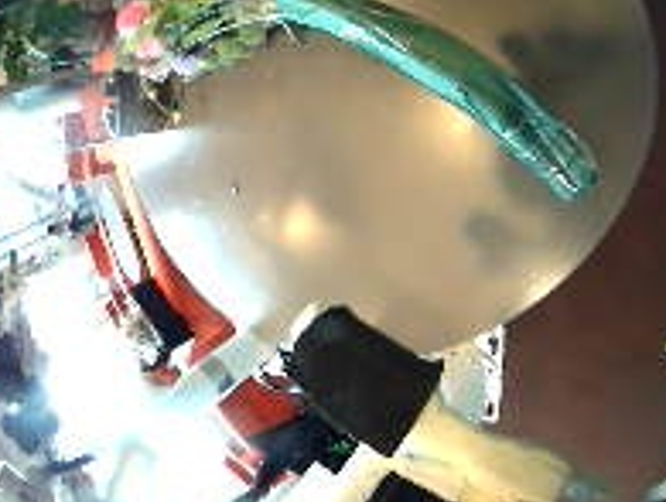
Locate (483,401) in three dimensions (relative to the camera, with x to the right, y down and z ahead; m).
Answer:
(0.192, 0.187, 0.268)

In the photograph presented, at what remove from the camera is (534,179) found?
155mm

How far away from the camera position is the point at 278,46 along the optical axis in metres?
0.218

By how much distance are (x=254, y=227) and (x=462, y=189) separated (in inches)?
10.10

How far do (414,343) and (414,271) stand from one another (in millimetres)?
87

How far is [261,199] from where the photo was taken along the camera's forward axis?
313 millimetres

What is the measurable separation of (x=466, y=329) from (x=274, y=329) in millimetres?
294

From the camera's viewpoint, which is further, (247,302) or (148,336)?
(148,336)

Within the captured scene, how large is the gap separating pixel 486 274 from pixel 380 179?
123 millimetres

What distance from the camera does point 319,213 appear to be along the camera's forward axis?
0.273 metres

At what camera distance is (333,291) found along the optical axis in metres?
0.304

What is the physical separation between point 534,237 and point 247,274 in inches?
14.53

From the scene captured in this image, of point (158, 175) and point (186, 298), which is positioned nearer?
point (158, 175)

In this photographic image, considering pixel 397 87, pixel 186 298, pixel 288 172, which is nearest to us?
pixel 397 87

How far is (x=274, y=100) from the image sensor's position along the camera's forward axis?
24.8cm

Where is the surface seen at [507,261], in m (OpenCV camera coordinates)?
(0.141, 0.007, 0.186)

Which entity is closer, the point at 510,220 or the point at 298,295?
the point at 510,220

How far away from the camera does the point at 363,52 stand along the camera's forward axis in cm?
18.4

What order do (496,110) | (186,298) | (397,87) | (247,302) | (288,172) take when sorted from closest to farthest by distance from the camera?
(496,110)
(397,87)
(288,172)
(247,302)
(186,298)

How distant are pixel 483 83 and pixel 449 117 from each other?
0.152 ft

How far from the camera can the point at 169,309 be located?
3.484 ft

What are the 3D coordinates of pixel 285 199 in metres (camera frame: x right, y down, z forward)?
(-0.055, -0.059, 0.292)

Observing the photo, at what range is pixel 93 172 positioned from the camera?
80.74 inches
